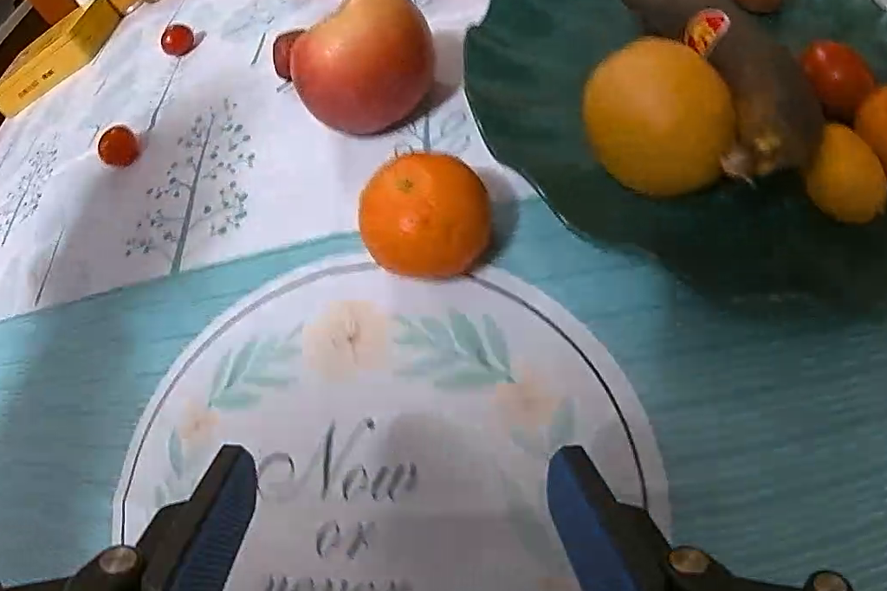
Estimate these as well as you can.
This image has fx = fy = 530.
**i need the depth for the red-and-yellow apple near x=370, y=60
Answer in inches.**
approximately 7.7 in

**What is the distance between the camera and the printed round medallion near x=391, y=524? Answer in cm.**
approximately 15.5 cm

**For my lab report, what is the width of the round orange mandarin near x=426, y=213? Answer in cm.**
approximately 4.5 cm

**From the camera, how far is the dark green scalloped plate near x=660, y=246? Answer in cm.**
approximately 14.3 cm

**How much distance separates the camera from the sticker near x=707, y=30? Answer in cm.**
approximately 15.5 cm

